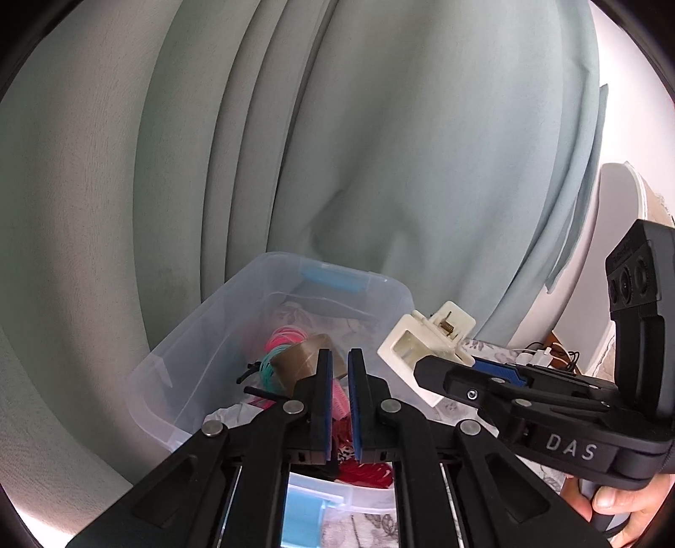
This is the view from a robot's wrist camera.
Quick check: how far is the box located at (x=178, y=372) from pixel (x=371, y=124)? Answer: 411 mm
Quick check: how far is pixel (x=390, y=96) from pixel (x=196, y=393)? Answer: 463 mm
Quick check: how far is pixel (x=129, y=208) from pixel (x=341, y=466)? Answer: 221 mm
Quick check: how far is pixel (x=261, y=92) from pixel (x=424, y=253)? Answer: 373 mm
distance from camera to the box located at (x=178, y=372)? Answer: 170 mm
